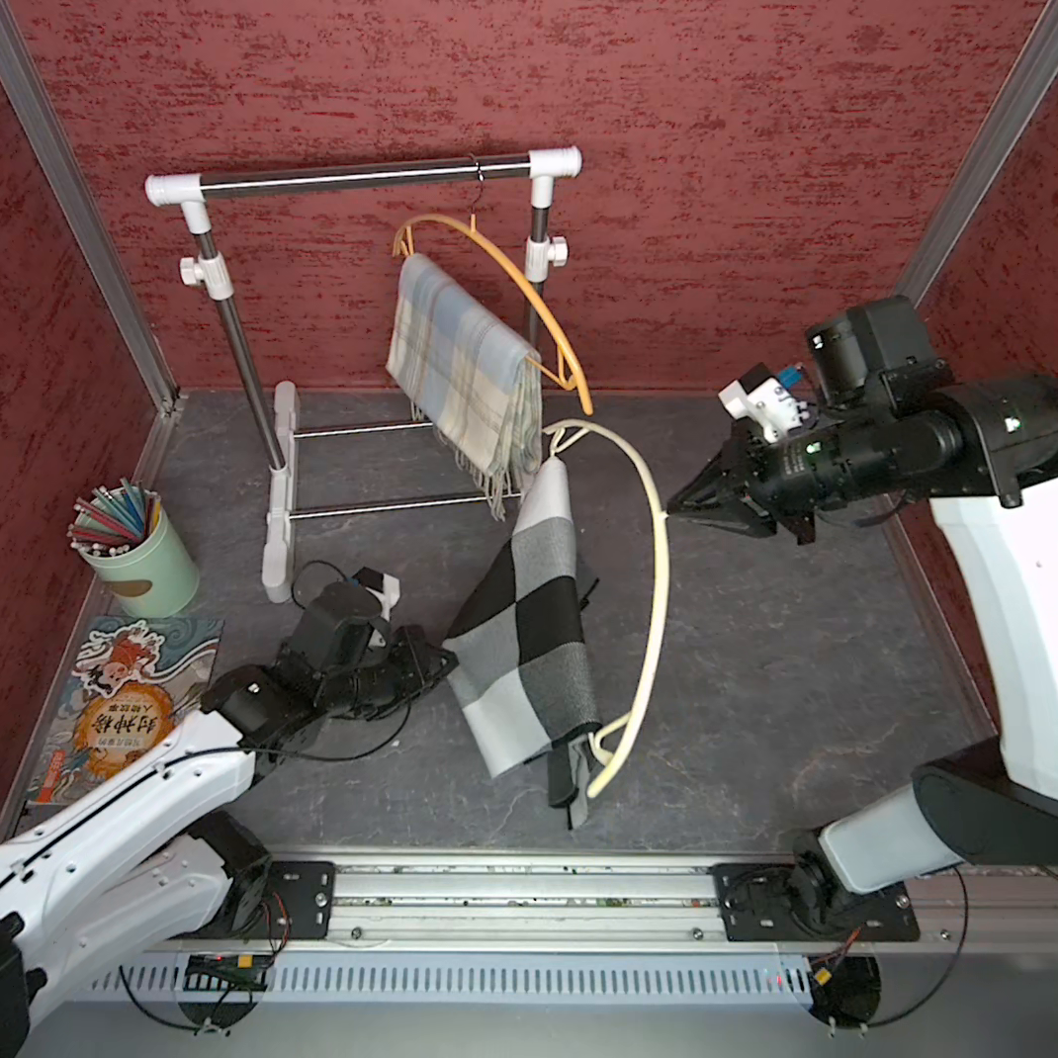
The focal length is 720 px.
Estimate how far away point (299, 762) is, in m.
0.85
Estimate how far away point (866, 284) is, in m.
1.10
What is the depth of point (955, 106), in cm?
89.4
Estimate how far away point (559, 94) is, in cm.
87.6
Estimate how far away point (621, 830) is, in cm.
80.4
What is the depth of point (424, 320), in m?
0.93
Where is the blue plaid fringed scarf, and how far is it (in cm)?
(457, 366), 92.0 cm
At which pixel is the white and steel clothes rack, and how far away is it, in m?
(273, 417), 1.153 m
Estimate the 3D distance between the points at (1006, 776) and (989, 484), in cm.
18.7
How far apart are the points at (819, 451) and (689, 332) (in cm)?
70.6
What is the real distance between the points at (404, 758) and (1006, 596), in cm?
65.1
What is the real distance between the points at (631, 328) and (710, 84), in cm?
39.0
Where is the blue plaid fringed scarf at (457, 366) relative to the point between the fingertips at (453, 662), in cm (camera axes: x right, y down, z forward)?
0.1, -34.6, 12.4
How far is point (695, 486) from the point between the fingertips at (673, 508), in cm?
3.1
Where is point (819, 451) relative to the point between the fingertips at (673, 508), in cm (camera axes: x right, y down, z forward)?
7.1, -4.9, -11.5
